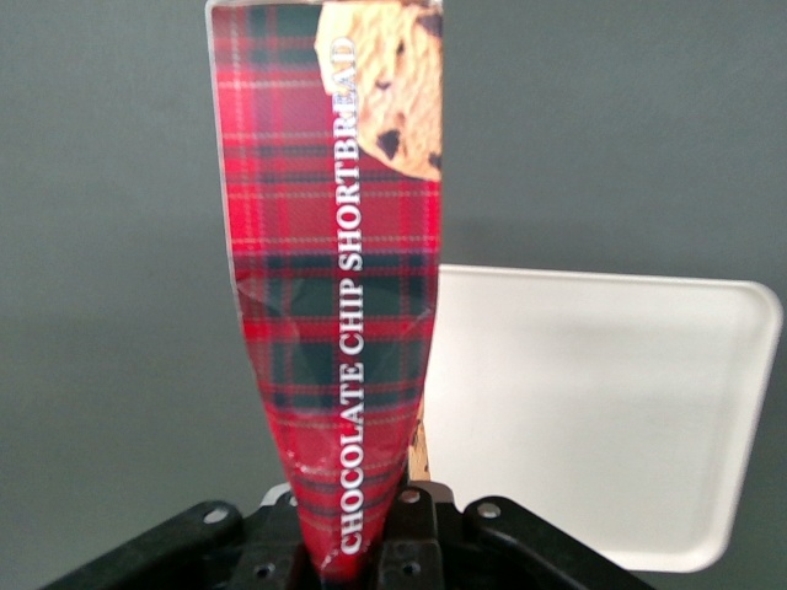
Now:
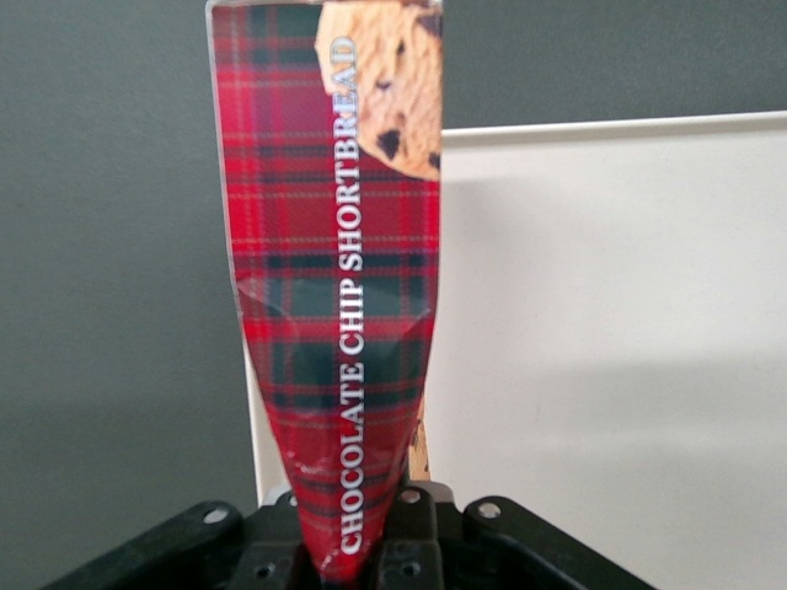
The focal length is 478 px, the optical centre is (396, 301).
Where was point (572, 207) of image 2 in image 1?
[502, 316]
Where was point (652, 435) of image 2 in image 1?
[535, 451]
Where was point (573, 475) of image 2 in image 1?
[486, 470]
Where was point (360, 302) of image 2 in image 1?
moved
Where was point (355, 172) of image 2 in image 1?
moved
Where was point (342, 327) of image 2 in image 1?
moved
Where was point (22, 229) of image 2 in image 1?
[151, 297]
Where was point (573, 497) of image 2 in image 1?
[485, 483]
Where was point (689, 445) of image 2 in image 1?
[556, 458]
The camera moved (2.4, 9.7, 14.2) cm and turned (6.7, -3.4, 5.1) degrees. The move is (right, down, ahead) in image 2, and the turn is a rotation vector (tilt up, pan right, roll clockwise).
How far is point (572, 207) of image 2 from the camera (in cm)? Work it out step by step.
In image 1: (502, 316)
Lens distortion: small
With the camera's turn undone = (502, 316) rotated by (-6.7, 3.4, -5.1) degrees = (537, 362)
Shift in y = 362 − 207 = 155 px
Pixels from centre = 362 − 301 = 61 px
Depth = (focal length × move down − pixels from centre × move ahead) / shift = (478 × 9.7 − 61 × 14.2) / 155 = (4636.6 − 866.2) / 155 = 3770.4 / 155 = 24.3 cm
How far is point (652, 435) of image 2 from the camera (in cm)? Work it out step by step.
In image 1: (535, 451)
Lens distortion: small
With the camera's turn undone = (535, 451) rotated by (-6.7, 3.4, -5.1) degrees = (590, 503)
Shift in y = 503 − 435 = 68 px
Pixels from centre = 503 − 301 = 202 px
Depth = (focal length × move down − pixels from centre × move ahead) / shift = (478 × 9.7 − 202 × 14.2) / 68 = (4636.6 − 2868.4) / 68 = 1768.2 / 68 = 26.0 cm
